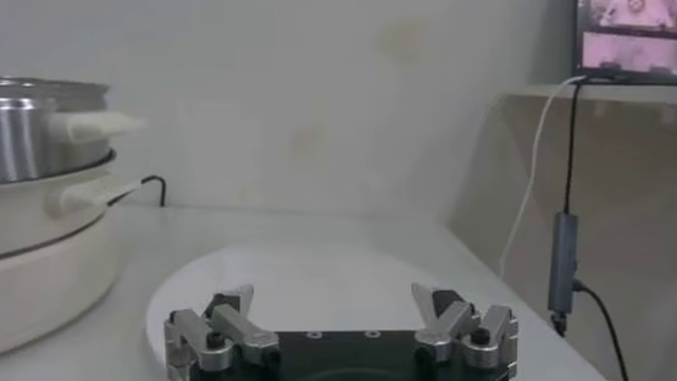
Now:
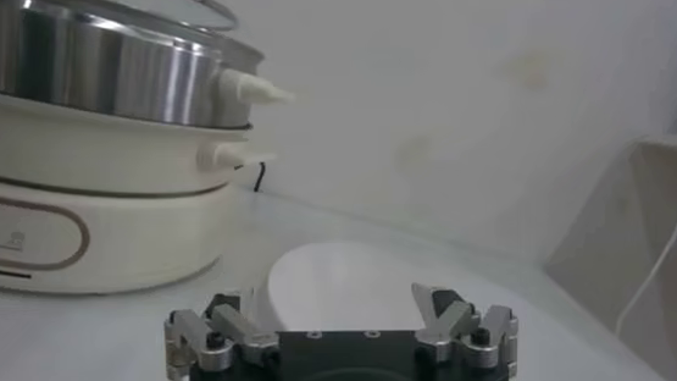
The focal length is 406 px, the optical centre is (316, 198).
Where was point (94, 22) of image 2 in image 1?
out of view
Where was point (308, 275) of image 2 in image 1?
[200, 289]
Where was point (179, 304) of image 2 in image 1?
[64, 351]
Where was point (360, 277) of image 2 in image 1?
[257, 278]
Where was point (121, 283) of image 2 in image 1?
out of view
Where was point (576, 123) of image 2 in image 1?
[450, 87]
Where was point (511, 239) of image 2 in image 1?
[414, 204]
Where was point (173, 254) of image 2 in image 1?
[46, 305]
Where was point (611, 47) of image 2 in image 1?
[466, 11]
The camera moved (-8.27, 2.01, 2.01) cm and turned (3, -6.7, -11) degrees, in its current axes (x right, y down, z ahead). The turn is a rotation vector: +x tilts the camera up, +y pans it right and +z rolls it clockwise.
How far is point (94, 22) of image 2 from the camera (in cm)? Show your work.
Same point in image 1: out of view, so can't triangulate
Estimated depth ≈ 26.1 cm
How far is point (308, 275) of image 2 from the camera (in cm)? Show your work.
Same point in image 1: (200, 289)
Lens distortion: small
Without the rotation = (200, 289) rotated by (-3, 6.7, 11) degrees = (232, 290)
Disparity in x = 232 - 308 = -76 px
Pixels from centre = 232 - 316 = -84 px
Depth = (focal length * move right - pixels from centre * move ahead) / disparity = (406 * (-8.27) - (-84) * 2.01) / (-76) = (-3357.62 - (-168.84)) / (-76) = -3188.78 / (-76) = 42.0 cm
